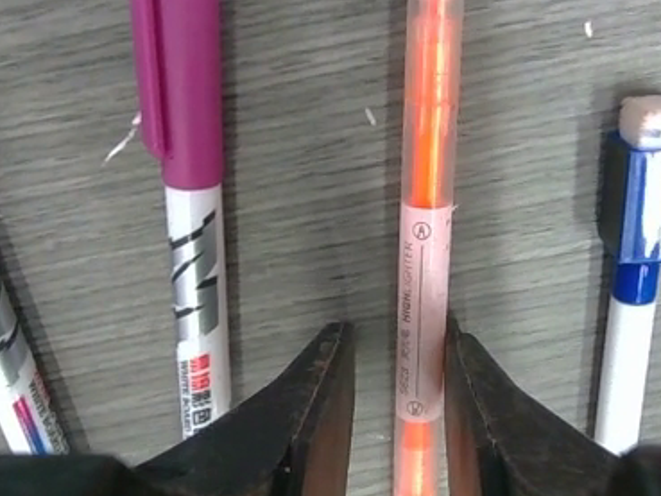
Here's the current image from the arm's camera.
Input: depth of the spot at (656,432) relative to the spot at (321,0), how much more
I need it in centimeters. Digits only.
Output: 3.3
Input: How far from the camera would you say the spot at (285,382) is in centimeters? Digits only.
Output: 10.8
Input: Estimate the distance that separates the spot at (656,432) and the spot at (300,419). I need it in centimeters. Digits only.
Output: 10.6
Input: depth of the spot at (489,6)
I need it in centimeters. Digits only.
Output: 12.3
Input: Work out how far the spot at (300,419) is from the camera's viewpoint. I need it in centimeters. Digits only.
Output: 9.3
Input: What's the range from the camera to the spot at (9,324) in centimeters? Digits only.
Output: 14.4
